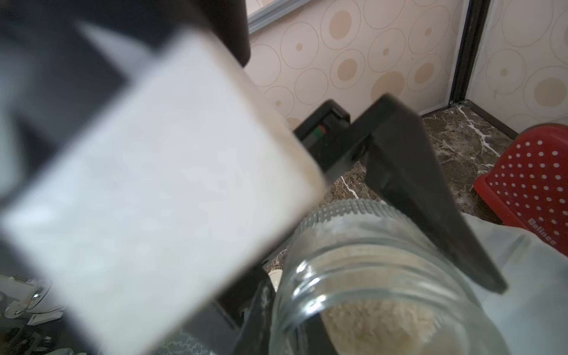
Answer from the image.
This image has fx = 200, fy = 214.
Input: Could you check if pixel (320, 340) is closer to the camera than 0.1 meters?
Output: Yep
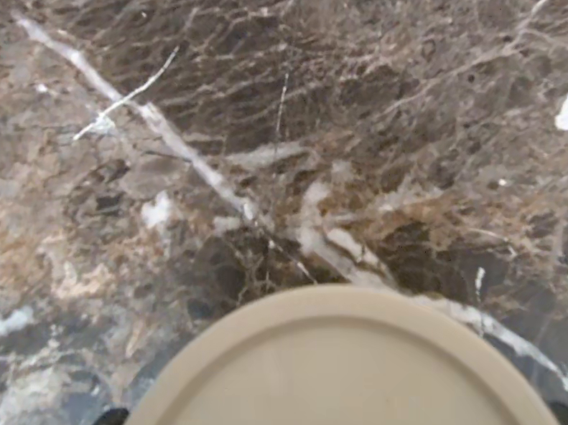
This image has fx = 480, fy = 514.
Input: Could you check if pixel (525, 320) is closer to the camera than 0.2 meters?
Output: Yep
